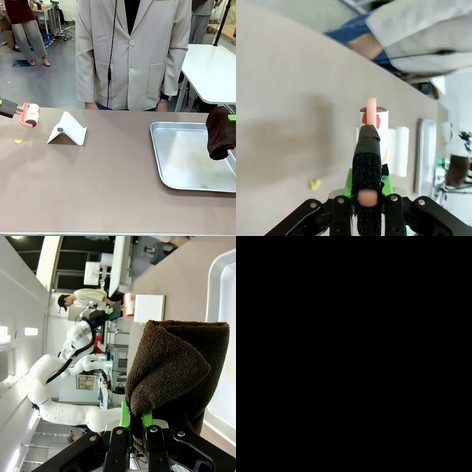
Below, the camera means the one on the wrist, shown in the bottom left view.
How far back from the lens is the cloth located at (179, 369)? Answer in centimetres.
about 11.0 centimetres

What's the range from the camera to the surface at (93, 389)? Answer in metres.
about 3.537 metres

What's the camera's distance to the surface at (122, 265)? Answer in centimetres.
about 176.6 centimetres

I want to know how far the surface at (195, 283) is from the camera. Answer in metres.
about 0.432 metres

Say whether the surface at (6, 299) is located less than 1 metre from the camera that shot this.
no

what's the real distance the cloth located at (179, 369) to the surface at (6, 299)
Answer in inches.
about 128.9 inches

